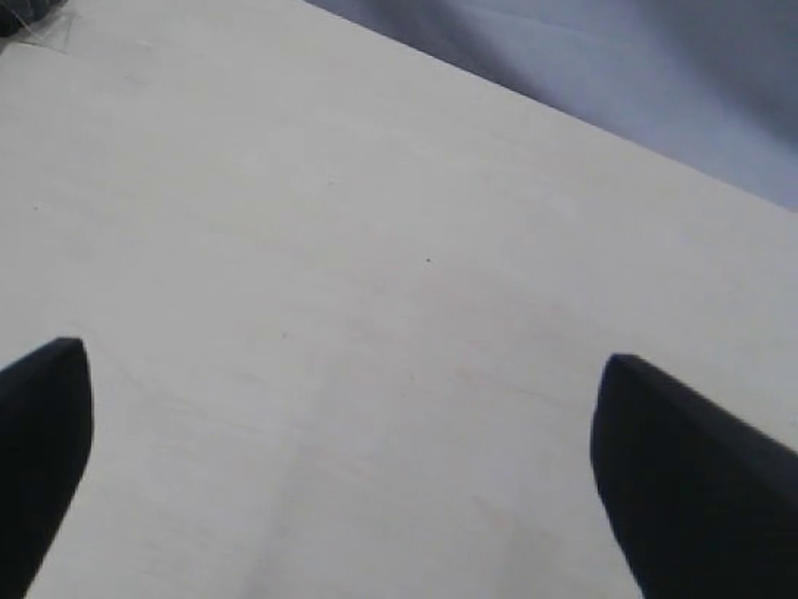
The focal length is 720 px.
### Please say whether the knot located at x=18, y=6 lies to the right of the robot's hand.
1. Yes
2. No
2. No

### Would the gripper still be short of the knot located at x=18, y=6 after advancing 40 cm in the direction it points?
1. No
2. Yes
1. No

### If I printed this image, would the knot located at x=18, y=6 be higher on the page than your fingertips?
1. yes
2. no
1. yes

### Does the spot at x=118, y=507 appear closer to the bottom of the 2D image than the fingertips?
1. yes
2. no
1. yes

